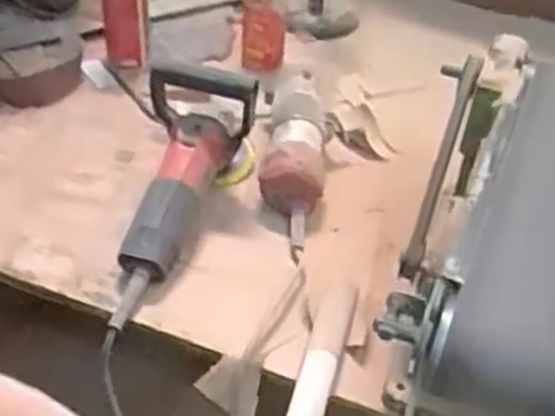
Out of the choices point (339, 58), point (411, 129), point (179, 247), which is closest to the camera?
point (179, 247)

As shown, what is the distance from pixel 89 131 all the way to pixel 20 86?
121 millimetres

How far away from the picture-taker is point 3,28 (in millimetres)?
1145

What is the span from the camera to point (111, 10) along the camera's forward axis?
45.93 inches

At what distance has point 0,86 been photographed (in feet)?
3.553

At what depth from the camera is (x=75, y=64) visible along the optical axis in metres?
1.144

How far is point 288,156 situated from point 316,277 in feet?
0.471

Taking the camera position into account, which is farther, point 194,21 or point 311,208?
point 194,21

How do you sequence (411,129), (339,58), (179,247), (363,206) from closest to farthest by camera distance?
(179,247) → (363,206) → (411,129) → (339,58)

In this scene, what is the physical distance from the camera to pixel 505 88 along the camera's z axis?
71.9 centimetres

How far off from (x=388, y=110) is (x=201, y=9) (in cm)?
40.9

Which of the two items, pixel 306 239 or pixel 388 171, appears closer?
pixel 306 239

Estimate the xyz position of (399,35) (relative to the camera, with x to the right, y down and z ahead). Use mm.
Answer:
(197, -279, 1283)

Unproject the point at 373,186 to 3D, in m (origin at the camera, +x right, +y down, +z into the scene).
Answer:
(0.123, -0.027, 1.023)

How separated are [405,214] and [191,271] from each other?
26.8cm

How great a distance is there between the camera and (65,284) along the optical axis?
859 millimetres

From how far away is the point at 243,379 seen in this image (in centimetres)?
79.9

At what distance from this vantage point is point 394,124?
111.4 centimetres

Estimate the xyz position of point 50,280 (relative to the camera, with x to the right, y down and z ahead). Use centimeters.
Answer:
(-24.3, 7.8, 85.9)

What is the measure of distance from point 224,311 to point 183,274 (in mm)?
61

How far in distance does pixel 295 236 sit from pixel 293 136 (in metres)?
0.132

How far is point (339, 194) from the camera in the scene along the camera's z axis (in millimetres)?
1016

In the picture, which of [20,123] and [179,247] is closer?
[179,247]
